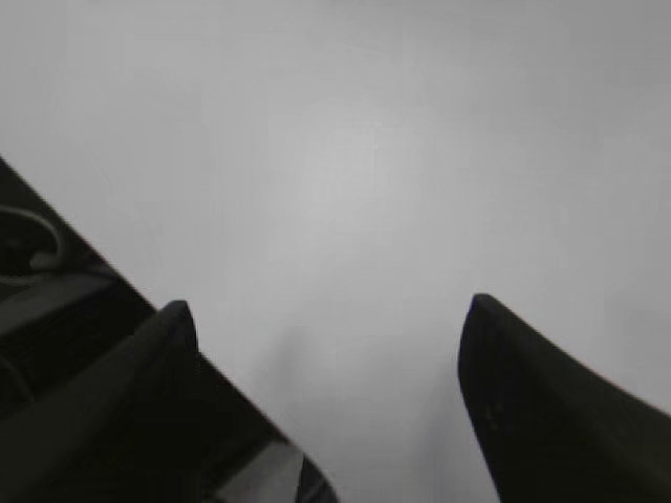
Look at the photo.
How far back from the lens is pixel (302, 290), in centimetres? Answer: The depth of pixel (302, 290) is 18.8 centimetres.
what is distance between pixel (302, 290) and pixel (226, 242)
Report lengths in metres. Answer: A string stretched from pixel (302, 290) to pixel (226, 242) would measure 0.034 metres.
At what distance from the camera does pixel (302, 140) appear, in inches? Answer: Pixel (302, 140) lies at roughly 7.6 inches from the camera.
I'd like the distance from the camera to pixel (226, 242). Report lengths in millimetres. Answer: Pixel (226, 242) appears at a camera distance of 193 millimetres.
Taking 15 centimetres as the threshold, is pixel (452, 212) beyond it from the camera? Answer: yes
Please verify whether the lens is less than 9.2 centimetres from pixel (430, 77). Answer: no
